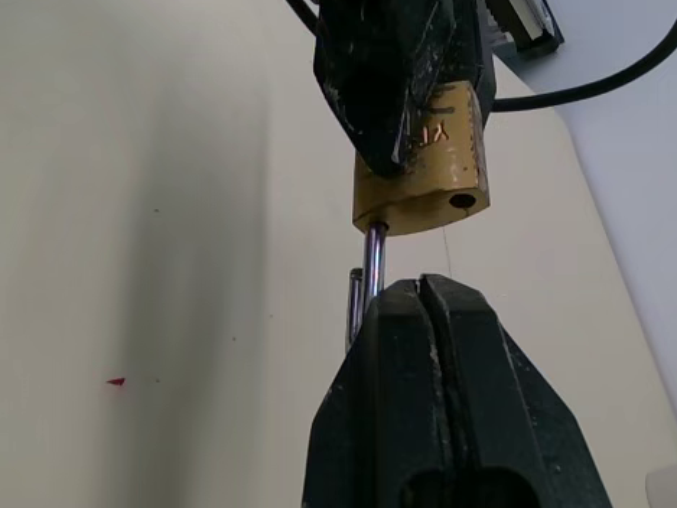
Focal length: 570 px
- camera depth of the point at <282, 165> (centimeters): 32.2
- the point at <175, 388> distance from viewpoint (centimeters): 22.3
- the point at <158, 374> depth estimate (centimeters): 22.1
- the point at <55, 396> z distance from camera (centimeters): 19.4
- depth of the point at <142, 156> (centimeters): 26.0
